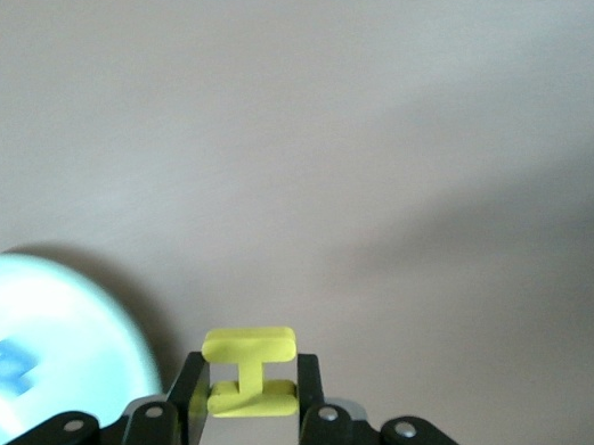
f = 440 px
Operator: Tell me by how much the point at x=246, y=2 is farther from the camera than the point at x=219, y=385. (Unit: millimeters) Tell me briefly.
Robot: Looks like 117 mm.
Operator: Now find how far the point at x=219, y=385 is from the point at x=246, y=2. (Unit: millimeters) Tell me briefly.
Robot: That's roughly 225 mm.
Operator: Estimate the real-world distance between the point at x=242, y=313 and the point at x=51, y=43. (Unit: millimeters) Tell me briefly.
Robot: They're about 219 mm apart.
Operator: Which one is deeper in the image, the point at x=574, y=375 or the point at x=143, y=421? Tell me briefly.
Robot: The point at x=574, y=375 sits farther back.
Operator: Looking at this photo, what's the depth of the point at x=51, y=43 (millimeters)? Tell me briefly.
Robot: 282 mm, roughly.
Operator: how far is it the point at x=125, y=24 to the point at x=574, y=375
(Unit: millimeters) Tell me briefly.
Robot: Somewhere around 366 mm.
